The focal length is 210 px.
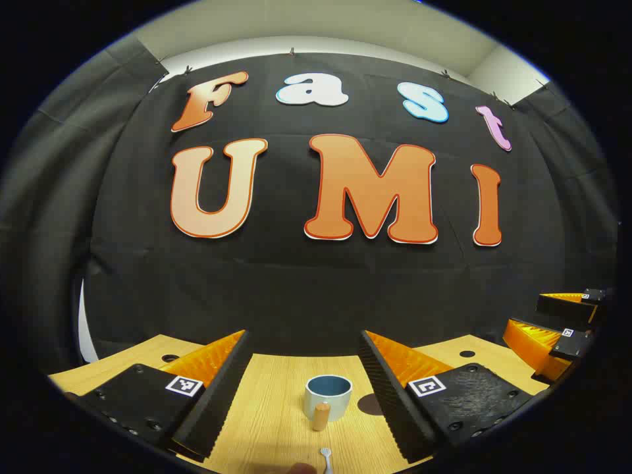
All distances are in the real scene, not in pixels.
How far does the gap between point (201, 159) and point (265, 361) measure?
0.725 m

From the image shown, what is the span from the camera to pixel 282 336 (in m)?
0.528

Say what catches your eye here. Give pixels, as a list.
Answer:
- wooden worktop [268, 422]
- toothbrush [326, 454]
- small tan cylinder [321, 417]
- dark round coaster [370, 405]

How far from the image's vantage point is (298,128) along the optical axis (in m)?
0.553

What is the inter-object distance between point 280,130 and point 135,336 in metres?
0.969

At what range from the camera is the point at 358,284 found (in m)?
0.542

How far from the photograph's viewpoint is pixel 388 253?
55.4 centimetres

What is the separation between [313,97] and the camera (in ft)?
1.847

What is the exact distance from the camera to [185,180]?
0.516 m

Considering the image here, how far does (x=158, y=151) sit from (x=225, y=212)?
1.315ft

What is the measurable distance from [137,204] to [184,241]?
25.8 cm

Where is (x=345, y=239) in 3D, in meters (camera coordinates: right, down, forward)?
(0.076, 0.009, 0.542)

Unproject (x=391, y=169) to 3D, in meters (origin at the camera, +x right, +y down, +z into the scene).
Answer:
(0.220, -0.221, 0.555)

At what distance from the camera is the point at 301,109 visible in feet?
1.832

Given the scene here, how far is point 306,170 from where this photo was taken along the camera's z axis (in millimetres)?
547

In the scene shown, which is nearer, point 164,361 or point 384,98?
point 164,361
